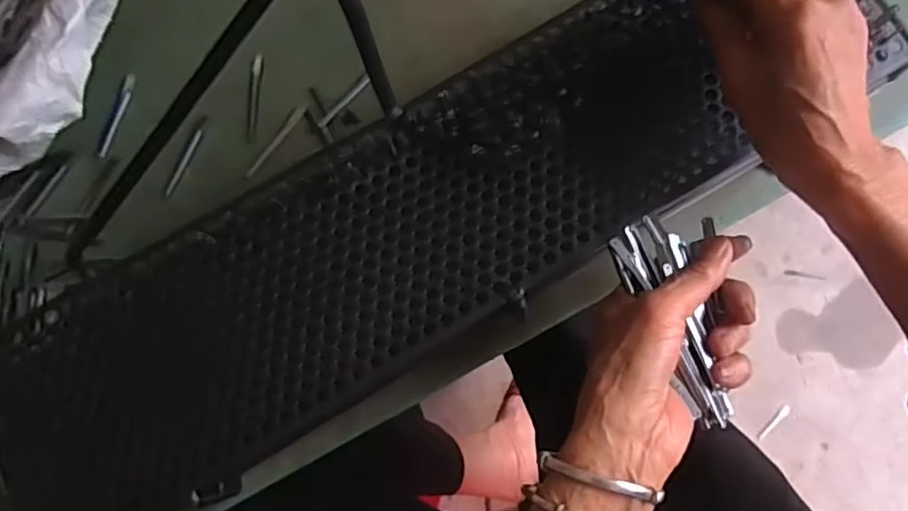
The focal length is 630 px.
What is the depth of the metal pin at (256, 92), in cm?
47.4
